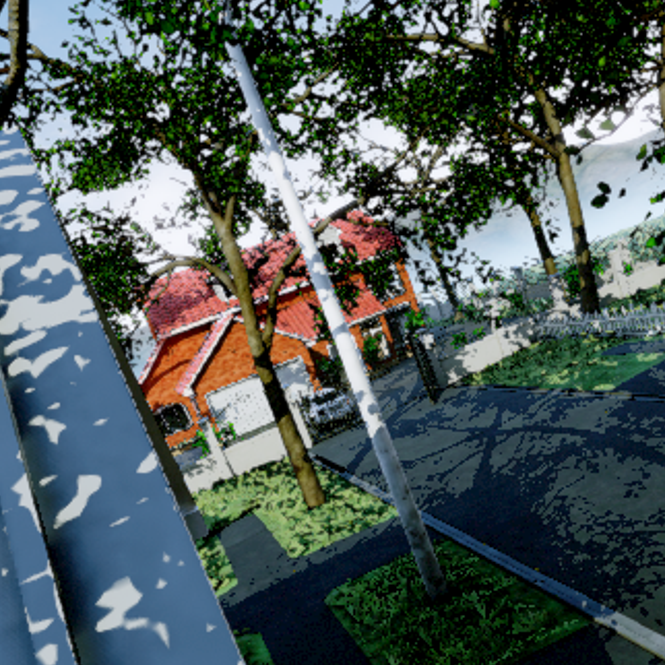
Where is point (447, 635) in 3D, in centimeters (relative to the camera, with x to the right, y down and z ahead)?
(166, 442, 897)

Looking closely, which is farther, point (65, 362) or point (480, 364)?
point (480, 364)

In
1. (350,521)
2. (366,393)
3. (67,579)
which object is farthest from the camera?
(350,521)

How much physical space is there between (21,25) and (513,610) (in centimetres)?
875

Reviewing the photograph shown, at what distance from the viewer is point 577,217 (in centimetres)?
2804

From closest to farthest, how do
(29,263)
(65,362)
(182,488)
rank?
(65,362) → (29,263) → (182,488)

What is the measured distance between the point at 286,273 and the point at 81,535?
1515cm

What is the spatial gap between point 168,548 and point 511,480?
520 inches

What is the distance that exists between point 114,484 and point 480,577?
9441 mm

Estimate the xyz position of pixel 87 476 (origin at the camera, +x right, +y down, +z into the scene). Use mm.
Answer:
(-871, 525, 2348)

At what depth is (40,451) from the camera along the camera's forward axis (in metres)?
2.45

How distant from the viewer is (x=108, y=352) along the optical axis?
2790 mm

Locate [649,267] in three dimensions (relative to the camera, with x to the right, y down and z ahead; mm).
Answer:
(14575, -2790, 30505)

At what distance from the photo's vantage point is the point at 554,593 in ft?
29.8

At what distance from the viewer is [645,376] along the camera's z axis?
17988 millimetres

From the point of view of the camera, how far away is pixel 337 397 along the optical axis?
28.2 meters

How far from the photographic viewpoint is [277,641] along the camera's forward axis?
417 inches

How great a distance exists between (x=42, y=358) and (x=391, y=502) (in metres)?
13.7

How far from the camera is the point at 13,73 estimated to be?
17.2 feet

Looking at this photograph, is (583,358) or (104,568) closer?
(104,568)

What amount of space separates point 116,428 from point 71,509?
1.16 feet

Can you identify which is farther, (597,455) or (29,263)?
(597,455)

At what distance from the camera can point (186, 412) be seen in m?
37.7
